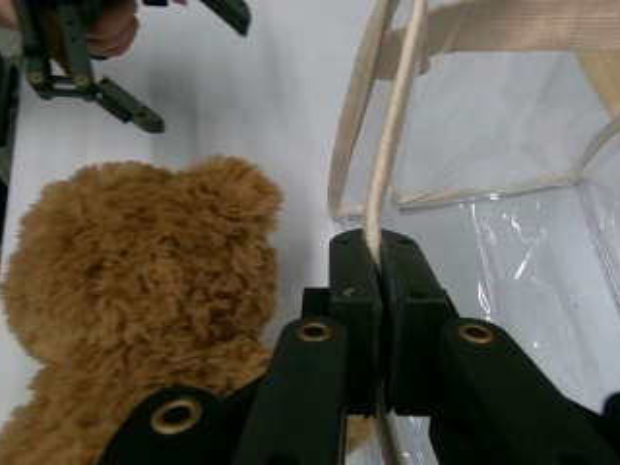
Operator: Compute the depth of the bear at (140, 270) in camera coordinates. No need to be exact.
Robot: Estimated at 7 inches.
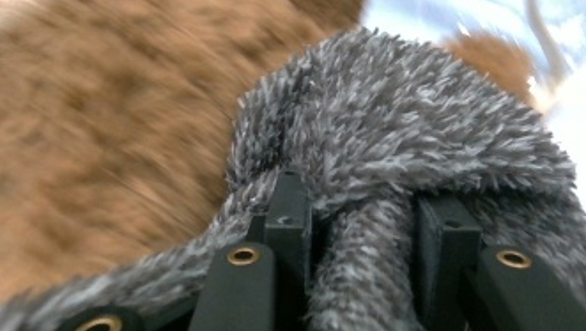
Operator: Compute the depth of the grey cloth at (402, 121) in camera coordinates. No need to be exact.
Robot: Estimated at 4 inches.
